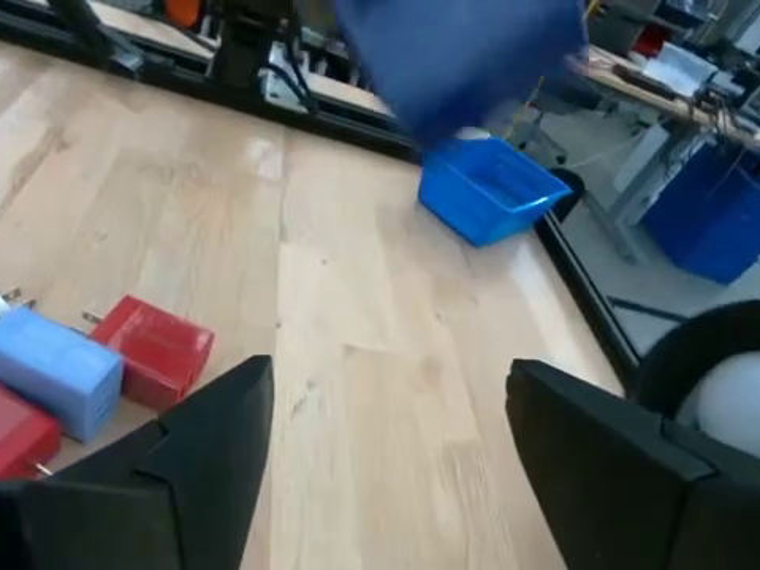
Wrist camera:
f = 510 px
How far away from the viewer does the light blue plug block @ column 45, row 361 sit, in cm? About 22.4 centimetres
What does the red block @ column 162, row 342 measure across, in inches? About 2.3 inches
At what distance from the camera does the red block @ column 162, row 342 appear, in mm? About 273 millimetres
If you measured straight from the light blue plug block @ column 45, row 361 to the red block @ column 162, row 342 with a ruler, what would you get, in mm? About 60 millimetres
